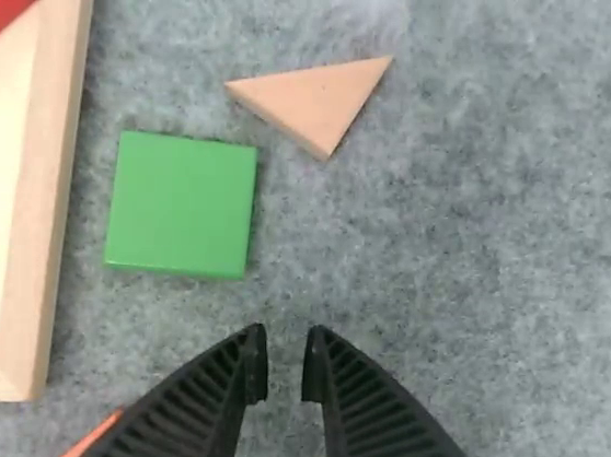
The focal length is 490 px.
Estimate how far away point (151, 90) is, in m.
0.132
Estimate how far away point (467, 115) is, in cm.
14.3
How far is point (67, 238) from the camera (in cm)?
12.7
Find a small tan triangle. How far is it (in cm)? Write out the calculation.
Location: (315, 97)
Edge pixels: (308, 67), (322, 159)
Size in pixels = √((322 - 308)² + (159 - 67)²) = 93 px
Physical size ≈ 2.4 cm
Distance = focal length · physical size / size in pixels = 490 · 2.4 / 93 = 12.6 cm
